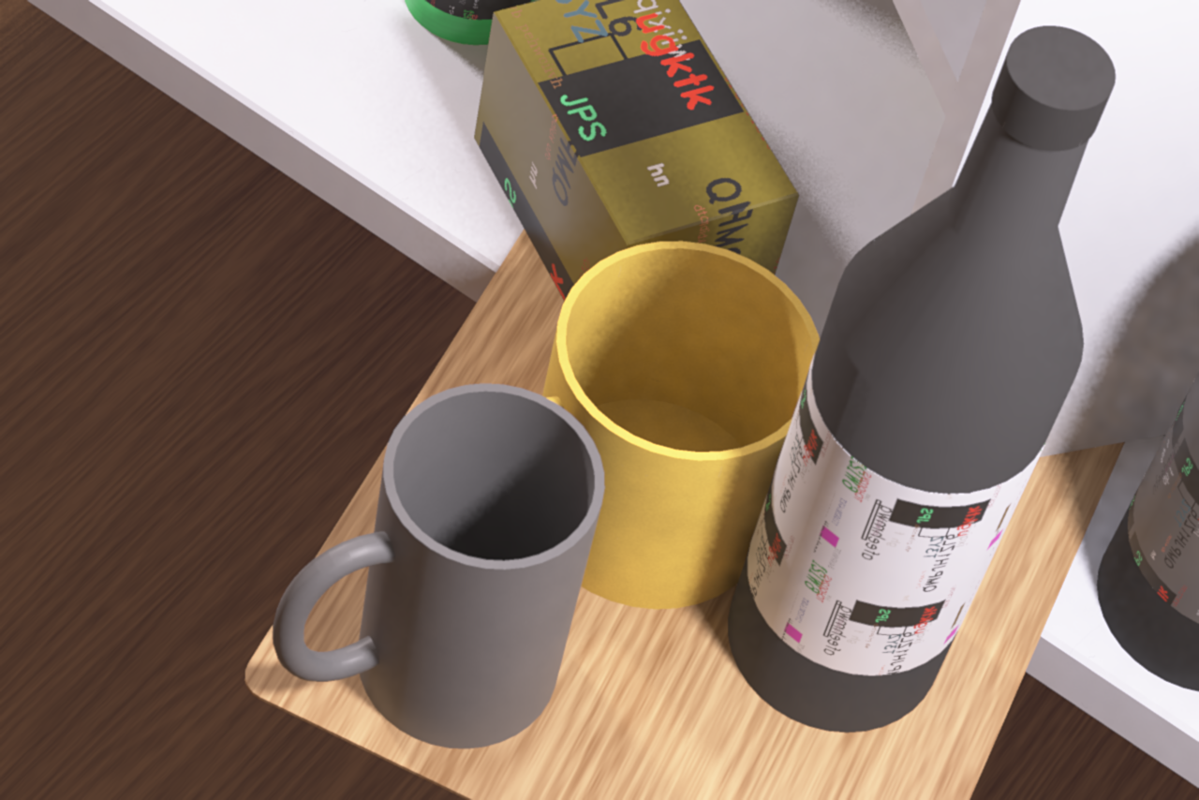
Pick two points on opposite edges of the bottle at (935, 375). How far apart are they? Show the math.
True span: about 7.5 cm
Opposite edges: (824, 324), (1051, 428)
Span in the image = sqrt((1051 - 824)^2 + (428 - 324)^2) = 250 px
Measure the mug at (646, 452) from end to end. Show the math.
True span: about 12.7 cm
Opposite edges: (599, 595), (716, 247)
Span in the image = sqrt((716 - 599)^2 + (595 - 247)^2) = 367 px
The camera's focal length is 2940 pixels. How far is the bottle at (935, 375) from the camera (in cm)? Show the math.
Distance = focal length * true span / span in the image = 2940 * 7.5 / 250 = 88.2 cm
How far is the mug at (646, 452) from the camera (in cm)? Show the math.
Distance = focal length * true span / span in the image = 2940 * 12.7 / 367 = 101.7 cm
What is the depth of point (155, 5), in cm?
115.7
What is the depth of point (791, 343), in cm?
100.4
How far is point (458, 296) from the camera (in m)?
2.041
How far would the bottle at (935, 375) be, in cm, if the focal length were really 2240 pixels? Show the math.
Distance = focal length * true span / span in the image = 2240 * 7.5 / 250 = 67.2 cm
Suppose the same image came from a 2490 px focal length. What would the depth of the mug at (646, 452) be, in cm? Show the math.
Distance = focal length * true span / span in the image = 2490 * 12.7 / 367 = 86.2 cm
